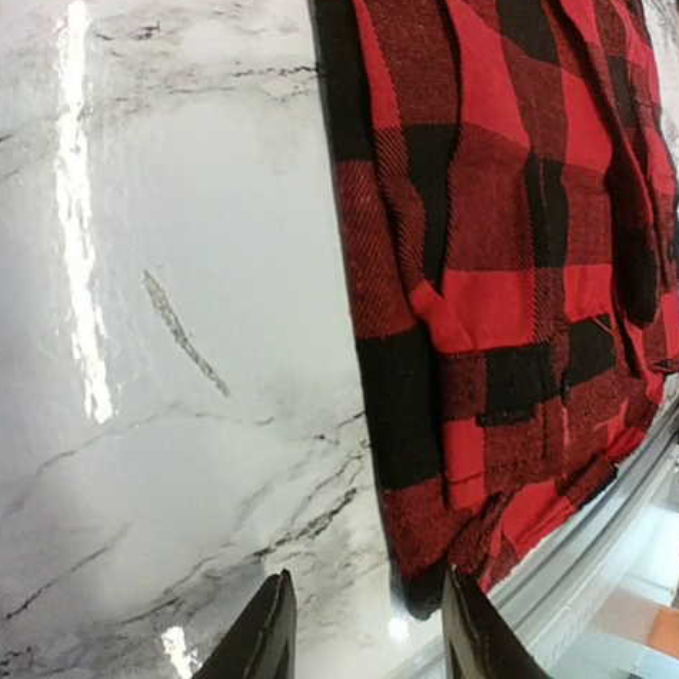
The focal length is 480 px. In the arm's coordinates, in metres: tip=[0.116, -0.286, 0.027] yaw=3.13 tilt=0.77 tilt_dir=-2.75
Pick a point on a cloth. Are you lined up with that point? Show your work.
Cloth: pixel (506, 182)
Where the gripper would land if lowered vertically: (311, 556)
Gap right in the image ~ 0.060 m
Gap up in the image ~ 0.091 m
Image right, in the arm's axes = (cos(yaw), sin(yaw)) = (cos(3.13), sin(3.13)) = (-1.000, 0.012)
Image up, in the arm's axes = (-sin(yaw), cos(yaw)) = (-0.012, -1.000)
Move = gap right * image right + gap up * image up = 0.060 * (-1.000, 0.012) + 0.091 * (-0.012, -1.000) = (-0.061, -0.090) m
Target = tip + move = (0.116, -0.286) + (-0.061, -0.090) = (0.055, -0.376) m
Distance to move = sqrt((-0.061)**2 + (-0.090)**2) = 0.109 m
Lined up (within 0.02 m)? 0.109 >= 0.02, so no
